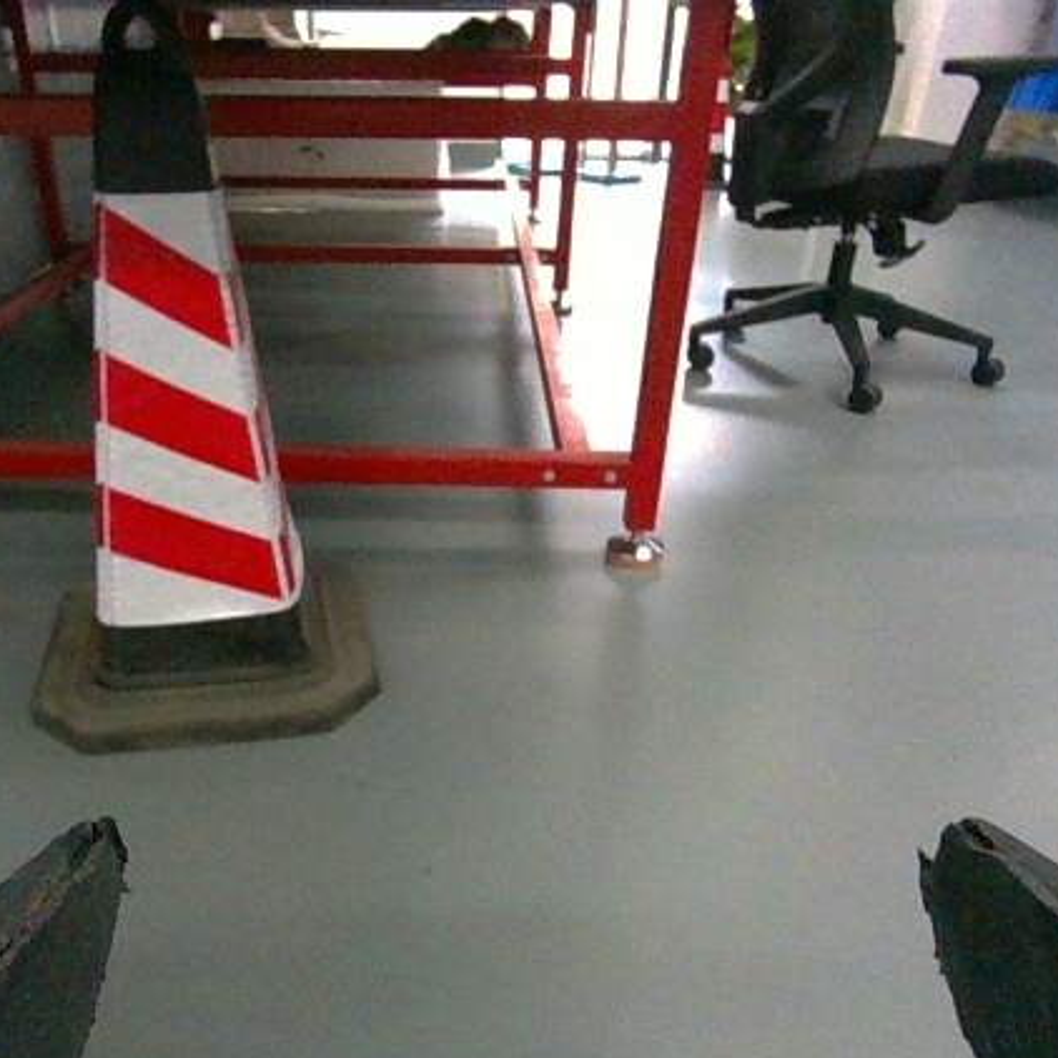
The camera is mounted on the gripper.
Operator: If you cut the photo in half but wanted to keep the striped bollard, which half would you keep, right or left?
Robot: left
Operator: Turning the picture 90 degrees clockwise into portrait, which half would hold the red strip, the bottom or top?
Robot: top
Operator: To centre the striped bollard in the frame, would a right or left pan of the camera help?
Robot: left
